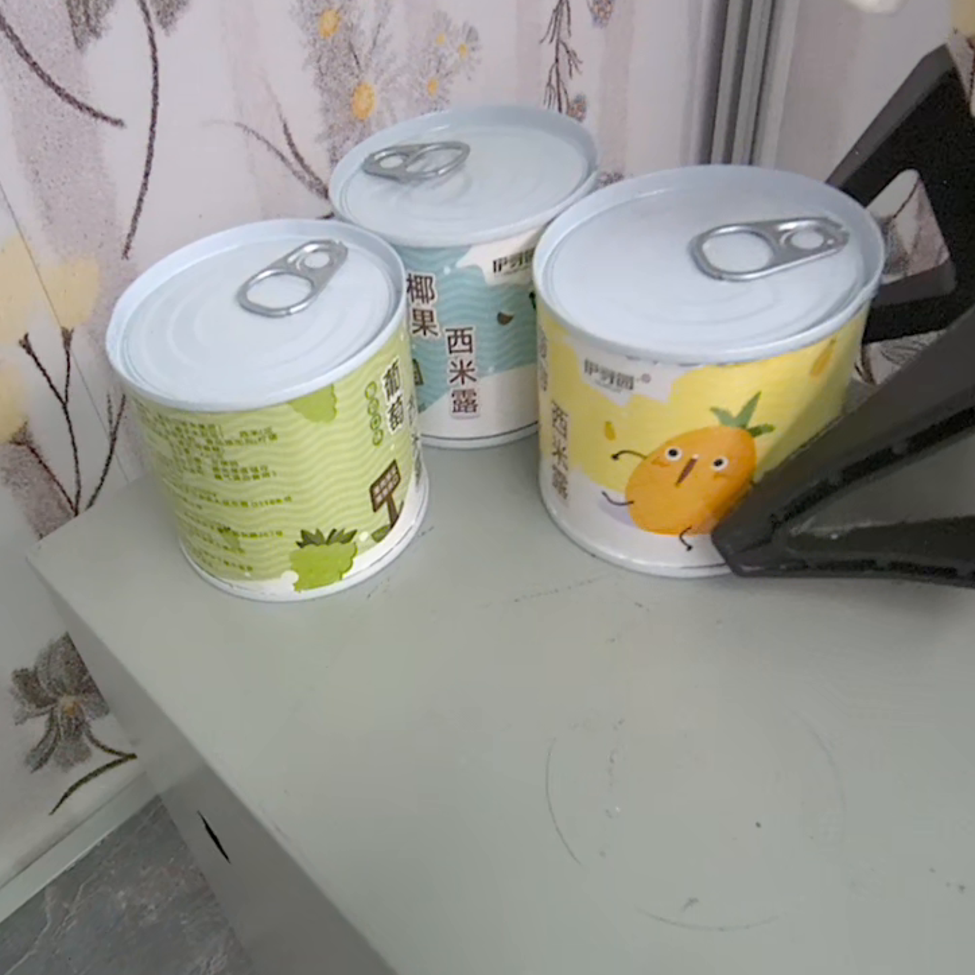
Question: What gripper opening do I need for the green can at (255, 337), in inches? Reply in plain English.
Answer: Around 2.6 in across.

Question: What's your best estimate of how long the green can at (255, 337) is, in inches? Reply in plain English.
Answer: It measures roughly 3.8 in.

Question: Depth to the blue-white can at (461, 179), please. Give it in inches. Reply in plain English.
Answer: 9.8 in.

